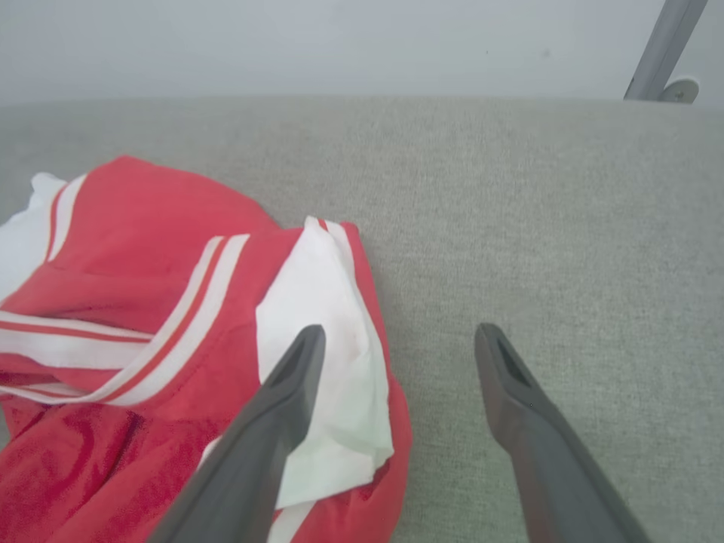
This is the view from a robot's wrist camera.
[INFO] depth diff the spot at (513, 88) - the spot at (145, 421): 0.26 m
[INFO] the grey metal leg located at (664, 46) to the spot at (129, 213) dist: 0.56 m
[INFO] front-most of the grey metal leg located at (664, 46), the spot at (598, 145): The spot at (598, 145)
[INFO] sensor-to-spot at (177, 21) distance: 0.44 m
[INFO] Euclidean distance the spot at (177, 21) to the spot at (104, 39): 0.11 m
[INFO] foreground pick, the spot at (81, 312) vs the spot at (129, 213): The spot at (81, 312)
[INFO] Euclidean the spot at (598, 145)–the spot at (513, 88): 0.23 m
